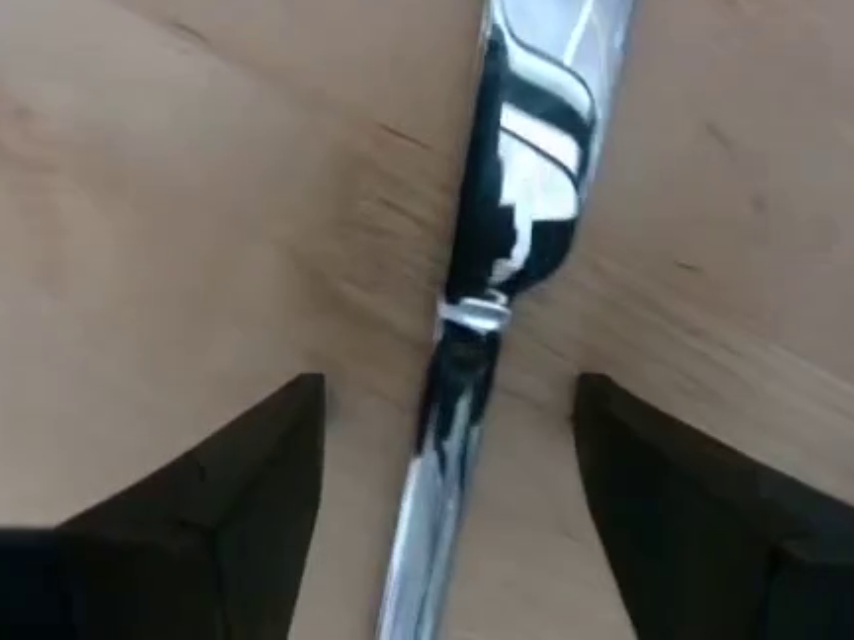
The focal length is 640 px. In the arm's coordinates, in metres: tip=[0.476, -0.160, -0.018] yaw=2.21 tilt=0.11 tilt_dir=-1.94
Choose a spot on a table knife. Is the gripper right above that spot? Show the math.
Table knife: pixel (499, 324)
Where the gripper would land: (452, 395)
Gap right in the image ≈ 0.005 m
Gap up in the image ≈ 0.019 m
Image right, in the arm's axes = (cos(yaw), sin(yaw)) = (cos(2.21), sin(2.21)) = (-0.597, 0.803)
Image up, in the arm's axes = (-sin(yaw), cos(yaw)) = (-0.803, -0.597)
Move = gap right × image right + gap up × image up = 0.005 × (-0.597, 0.803) + 0.019 × (-0.803, -0.597) = (-0.018, -0.007) m
New position = tip + move = (0.476, -0.160) + (-0.018, -0.007) = (0.458, -0.167) m
Distance to move = √((-0.018)² + (-0.007)²) = 0.019 m
Lined up (within 0.02 m)? 0.019 < 0.02, so yes
